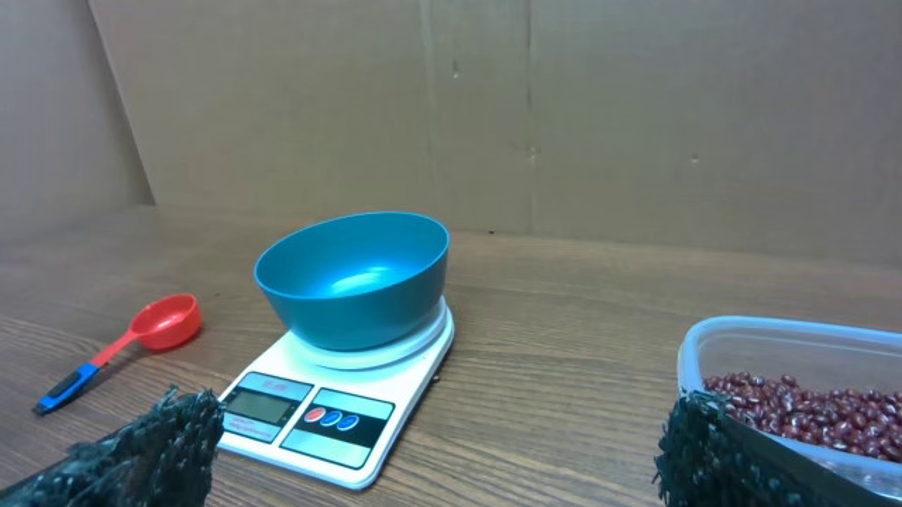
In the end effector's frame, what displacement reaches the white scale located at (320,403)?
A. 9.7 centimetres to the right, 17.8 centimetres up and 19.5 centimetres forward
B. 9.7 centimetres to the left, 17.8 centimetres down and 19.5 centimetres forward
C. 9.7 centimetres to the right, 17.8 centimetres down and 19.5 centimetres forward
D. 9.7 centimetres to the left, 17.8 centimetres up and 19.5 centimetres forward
B
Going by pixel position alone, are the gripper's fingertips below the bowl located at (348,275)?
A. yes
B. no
A
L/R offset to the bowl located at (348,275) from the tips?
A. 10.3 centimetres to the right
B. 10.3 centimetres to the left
B
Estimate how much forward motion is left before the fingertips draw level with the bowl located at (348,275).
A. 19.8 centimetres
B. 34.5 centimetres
B
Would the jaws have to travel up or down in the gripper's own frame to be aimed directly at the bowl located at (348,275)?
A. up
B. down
B
